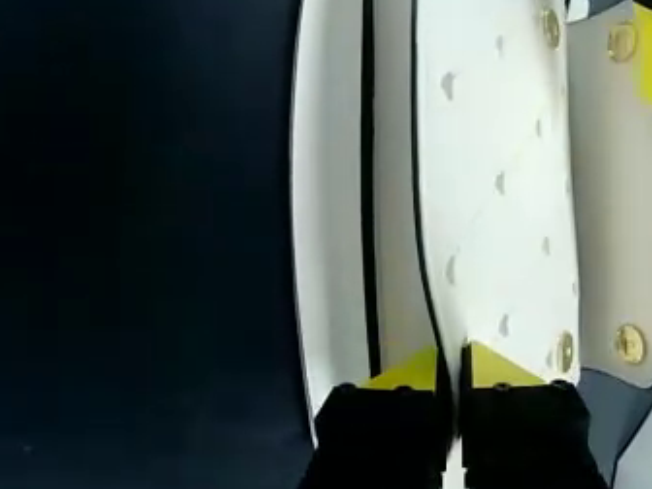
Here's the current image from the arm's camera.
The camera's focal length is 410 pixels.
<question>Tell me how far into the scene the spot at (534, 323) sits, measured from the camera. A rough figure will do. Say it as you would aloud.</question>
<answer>Thirteen centimetres.</answer>
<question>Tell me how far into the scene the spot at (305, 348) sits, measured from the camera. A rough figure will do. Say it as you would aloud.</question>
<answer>Fourteen centimetres.</answer>
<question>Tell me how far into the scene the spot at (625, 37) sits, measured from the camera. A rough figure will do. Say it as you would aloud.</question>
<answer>Thirteen centimetres.</answer>
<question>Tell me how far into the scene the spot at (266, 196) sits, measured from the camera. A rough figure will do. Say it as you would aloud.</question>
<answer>Thirteen centimetres.</answer>
